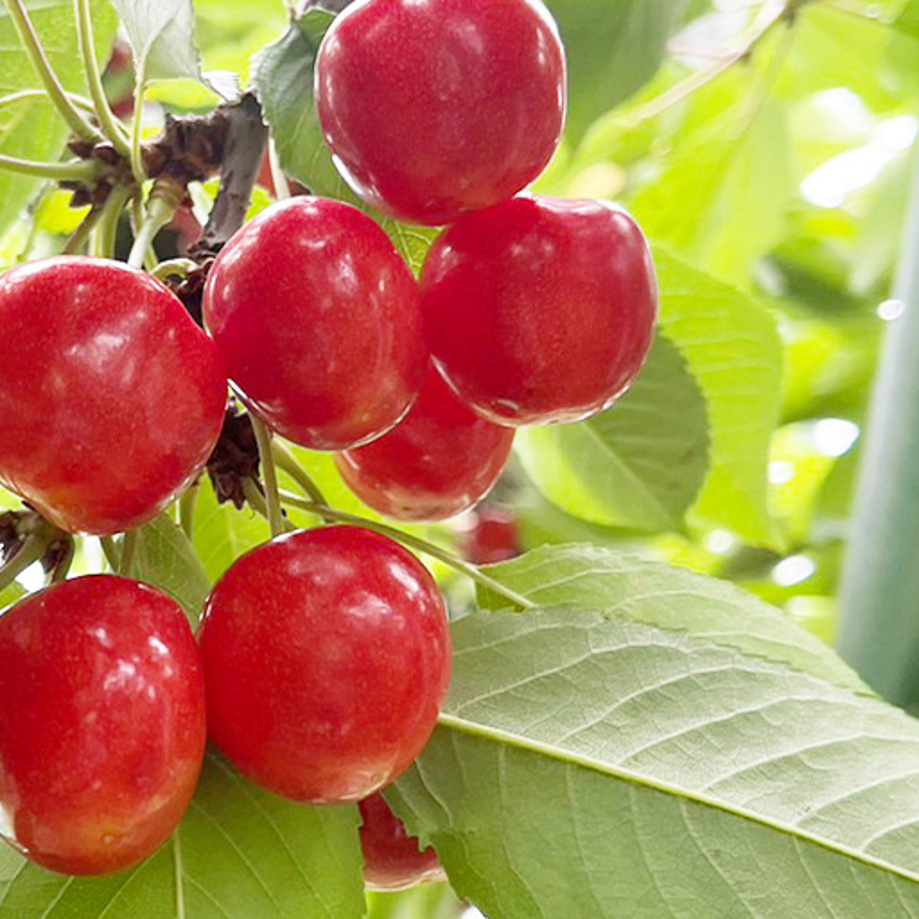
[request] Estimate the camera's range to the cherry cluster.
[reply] about 0.177 meters
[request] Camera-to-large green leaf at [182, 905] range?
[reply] about 0.180 meters
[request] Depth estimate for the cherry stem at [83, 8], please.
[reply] about 0.213 meters
